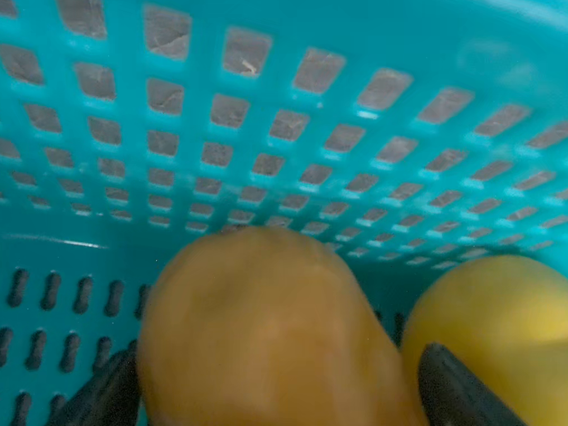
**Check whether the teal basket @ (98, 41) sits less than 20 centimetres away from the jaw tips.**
yes

